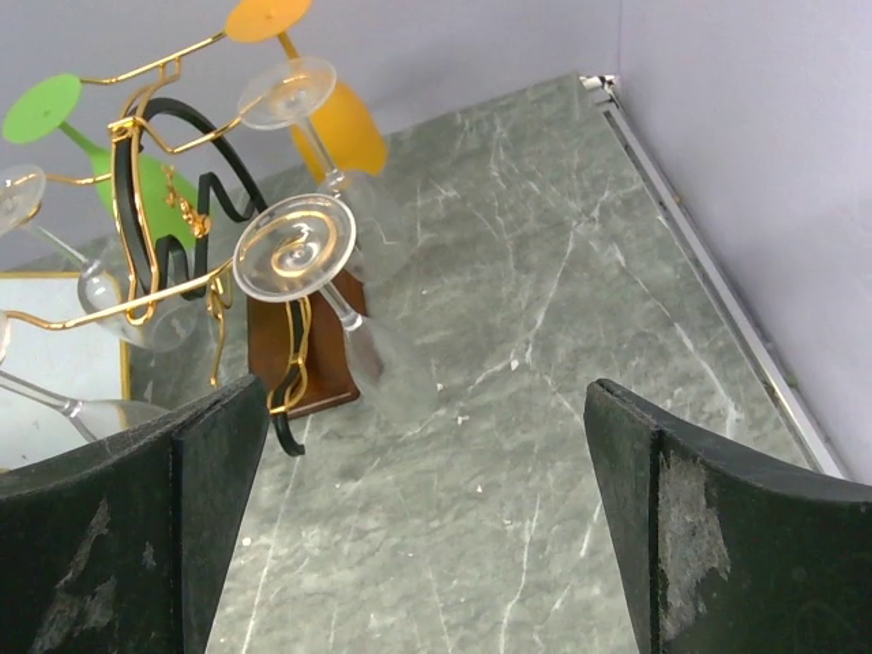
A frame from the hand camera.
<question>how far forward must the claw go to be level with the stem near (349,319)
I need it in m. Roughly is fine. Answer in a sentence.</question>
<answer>The gripper's remaining advance to be level with the stem near (349,319) is 0.14 meters.</answer>
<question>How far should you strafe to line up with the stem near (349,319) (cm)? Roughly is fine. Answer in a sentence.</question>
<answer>Seen from the wrist camera, the stem near (349,319) is offset from the fingertips by 6 centimeters left.</answer>
